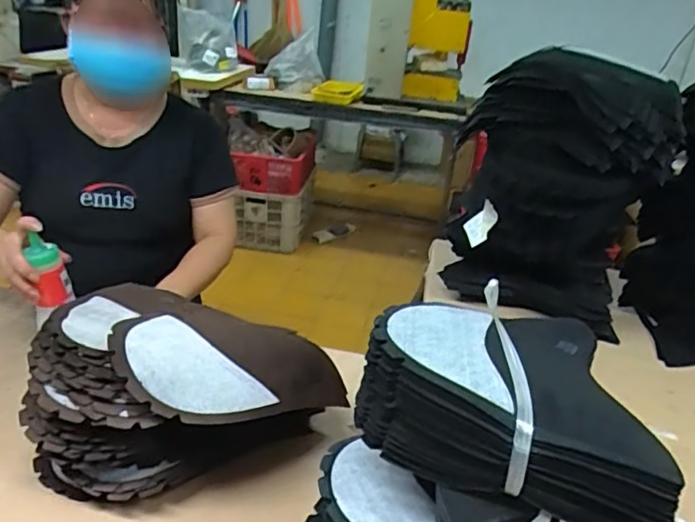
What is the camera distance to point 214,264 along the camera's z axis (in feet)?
3.46

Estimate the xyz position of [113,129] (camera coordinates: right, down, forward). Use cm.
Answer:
(-37.2, -21.0, 93.6)

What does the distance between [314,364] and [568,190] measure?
0.43 meters

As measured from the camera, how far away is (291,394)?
2.060 feet

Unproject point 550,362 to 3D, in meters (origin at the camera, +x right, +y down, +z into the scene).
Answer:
(0.174, 0.087, 0.500)

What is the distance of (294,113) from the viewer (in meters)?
2.02

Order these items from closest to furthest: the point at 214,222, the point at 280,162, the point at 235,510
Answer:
the point at 235,510 < the point at 214,222 < the point at 280,162

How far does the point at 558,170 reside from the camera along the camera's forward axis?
83.5 cm

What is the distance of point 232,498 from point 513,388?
365 millimetres

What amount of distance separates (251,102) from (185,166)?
1119 mm

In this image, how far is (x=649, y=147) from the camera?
778 mm

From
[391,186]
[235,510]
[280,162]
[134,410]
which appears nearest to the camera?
[134,410]

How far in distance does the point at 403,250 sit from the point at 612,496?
6.810ft

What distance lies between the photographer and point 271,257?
224.4cm

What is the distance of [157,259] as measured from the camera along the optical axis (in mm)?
1035

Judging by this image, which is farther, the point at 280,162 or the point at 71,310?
the point at 280,162

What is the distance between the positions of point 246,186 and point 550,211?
61.56 inches

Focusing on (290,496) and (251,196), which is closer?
(290,496)

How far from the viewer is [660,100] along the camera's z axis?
816 millimetres

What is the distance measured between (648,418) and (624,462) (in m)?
0.43

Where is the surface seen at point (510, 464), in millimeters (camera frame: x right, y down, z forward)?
(119, 148, 423)

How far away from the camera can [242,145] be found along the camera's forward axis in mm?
2113
